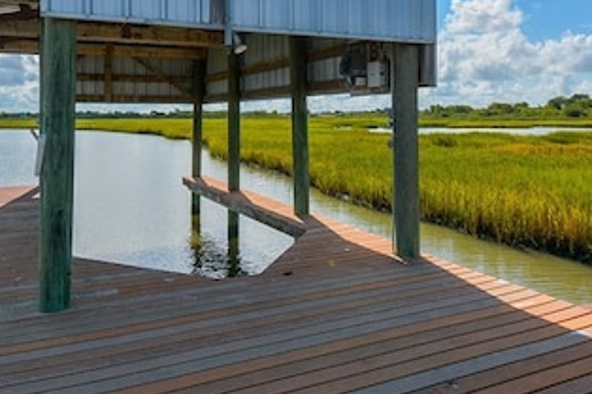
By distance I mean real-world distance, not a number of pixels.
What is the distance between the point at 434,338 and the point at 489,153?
1839 centimetres

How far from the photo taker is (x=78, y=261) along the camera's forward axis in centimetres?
562

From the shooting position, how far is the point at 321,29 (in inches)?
199

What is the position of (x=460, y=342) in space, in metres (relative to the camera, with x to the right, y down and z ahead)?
(1.05, 0.91, 3.78)

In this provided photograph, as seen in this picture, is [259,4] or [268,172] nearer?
[259,4]

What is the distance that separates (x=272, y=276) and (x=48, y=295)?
75.0 inches

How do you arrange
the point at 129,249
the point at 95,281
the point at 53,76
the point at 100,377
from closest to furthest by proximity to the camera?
the point at 100,377 → the point at 53,76 → the point at 95,281 → the point at 129,249

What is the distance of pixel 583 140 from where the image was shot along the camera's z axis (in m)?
29.9

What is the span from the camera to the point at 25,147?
37929 mm

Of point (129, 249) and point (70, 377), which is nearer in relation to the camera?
point (70, 377)

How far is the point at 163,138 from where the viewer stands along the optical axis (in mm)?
44619

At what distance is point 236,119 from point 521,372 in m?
7.23

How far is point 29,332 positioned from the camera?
3.92 metres

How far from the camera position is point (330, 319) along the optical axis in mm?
4206

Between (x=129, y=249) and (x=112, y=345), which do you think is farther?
(x=129, y=249)

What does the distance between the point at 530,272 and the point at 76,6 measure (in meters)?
7.37

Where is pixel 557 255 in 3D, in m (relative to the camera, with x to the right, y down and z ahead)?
(4.34, 0.93, 9.66)

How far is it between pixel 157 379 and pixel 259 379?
56 cm

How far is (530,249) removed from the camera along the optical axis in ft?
33.1

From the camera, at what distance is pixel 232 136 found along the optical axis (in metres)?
10.1

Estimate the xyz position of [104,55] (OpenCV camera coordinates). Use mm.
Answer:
(-3589, -2658, 10303)

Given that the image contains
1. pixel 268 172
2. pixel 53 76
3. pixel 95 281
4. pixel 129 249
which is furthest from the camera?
pixel 268 172

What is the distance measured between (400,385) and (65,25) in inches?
132
